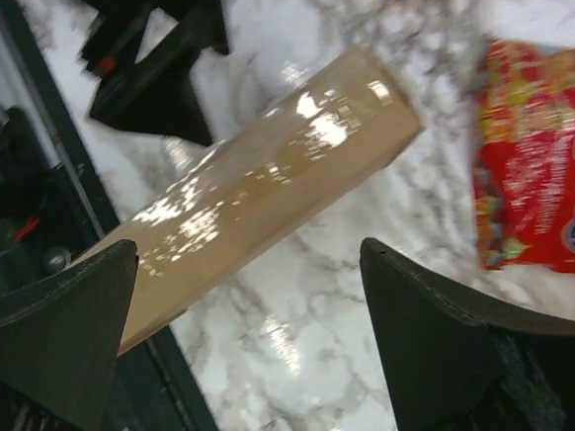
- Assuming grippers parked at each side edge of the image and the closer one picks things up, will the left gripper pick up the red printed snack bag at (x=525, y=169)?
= no
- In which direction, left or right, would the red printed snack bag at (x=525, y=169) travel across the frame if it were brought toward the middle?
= left
